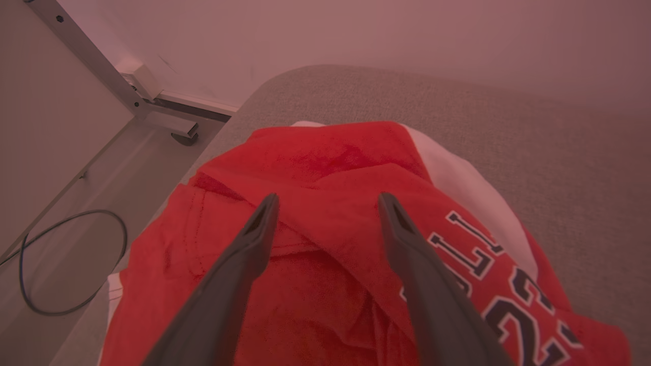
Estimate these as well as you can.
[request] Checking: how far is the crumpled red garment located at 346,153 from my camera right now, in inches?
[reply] 5.9
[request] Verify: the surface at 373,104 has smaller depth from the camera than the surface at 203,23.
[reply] yep
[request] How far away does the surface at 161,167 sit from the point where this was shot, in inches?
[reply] 26.3
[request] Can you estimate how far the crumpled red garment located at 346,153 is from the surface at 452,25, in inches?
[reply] 10.6
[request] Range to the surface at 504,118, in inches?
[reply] 8.2
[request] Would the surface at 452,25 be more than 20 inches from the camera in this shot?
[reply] nope
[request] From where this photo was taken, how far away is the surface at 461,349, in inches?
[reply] 2.1
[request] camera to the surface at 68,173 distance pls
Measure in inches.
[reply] 21.5
